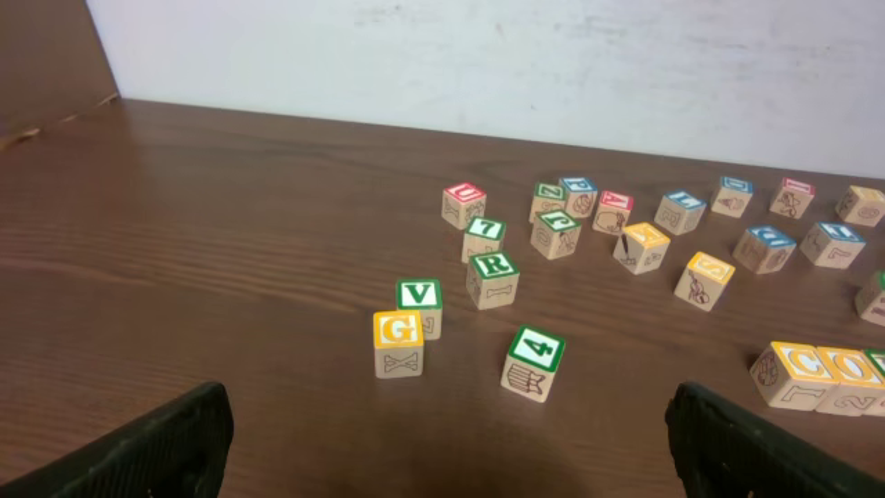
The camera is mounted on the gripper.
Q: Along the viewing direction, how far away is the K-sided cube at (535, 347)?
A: 10.8 inches
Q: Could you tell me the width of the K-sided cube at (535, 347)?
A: 1.1 inches
